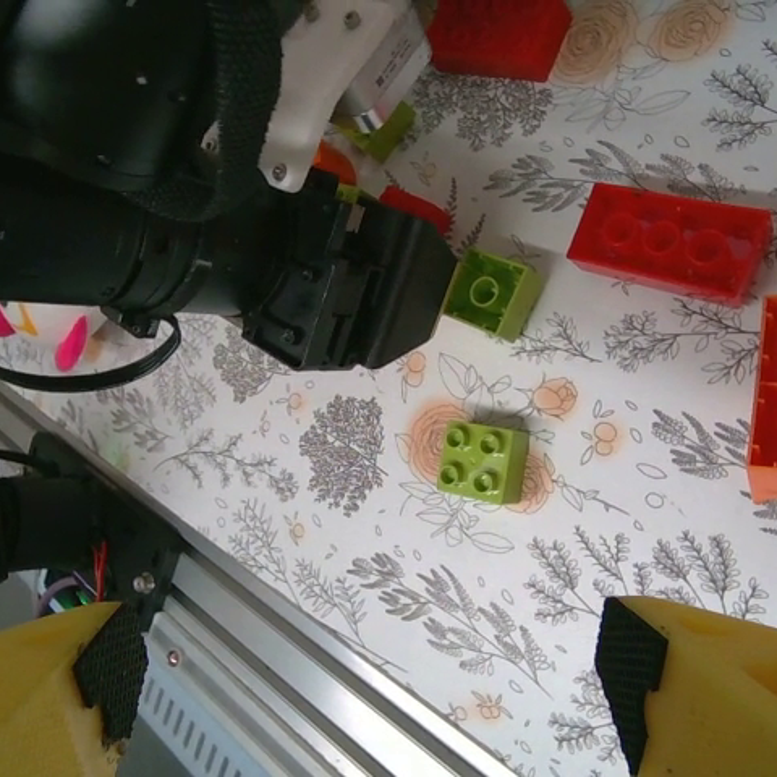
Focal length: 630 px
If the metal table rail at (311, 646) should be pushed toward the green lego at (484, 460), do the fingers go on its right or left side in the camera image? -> Left.
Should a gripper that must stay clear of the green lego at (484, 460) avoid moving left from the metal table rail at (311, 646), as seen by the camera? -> No.
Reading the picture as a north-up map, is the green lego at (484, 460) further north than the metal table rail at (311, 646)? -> Yes.
